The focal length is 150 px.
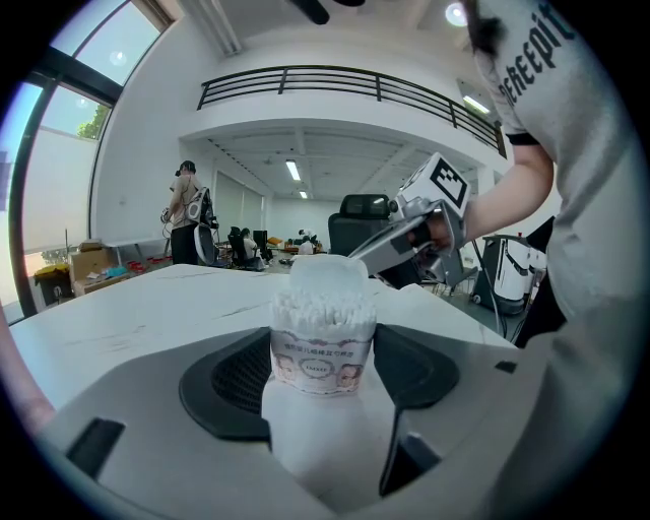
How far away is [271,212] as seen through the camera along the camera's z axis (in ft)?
15.738

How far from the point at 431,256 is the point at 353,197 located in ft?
3.099

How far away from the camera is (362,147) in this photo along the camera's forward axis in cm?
253.9

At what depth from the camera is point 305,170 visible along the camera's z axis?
3.558 m

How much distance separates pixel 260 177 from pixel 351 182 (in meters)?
2.883

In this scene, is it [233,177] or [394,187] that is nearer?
[233,177]

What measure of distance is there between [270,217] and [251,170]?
1612 mm

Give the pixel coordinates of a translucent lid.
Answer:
[328,269]

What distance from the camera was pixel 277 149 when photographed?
272.1 centimetres

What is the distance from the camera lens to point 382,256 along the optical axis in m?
0.156

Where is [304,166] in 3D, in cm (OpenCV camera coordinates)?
(-46.5, -214.1, 333.1)

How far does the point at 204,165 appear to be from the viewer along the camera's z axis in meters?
2.214

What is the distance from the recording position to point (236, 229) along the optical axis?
280.0 cm

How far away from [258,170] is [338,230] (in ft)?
12.960

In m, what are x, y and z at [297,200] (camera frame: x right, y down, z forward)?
(-0.867, -1.800, 4.783)

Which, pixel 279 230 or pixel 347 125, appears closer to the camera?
pixel 347 125

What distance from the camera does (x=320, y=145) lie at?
2.577 metres

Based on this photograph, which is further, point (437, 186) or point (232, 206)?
point (232, 206)
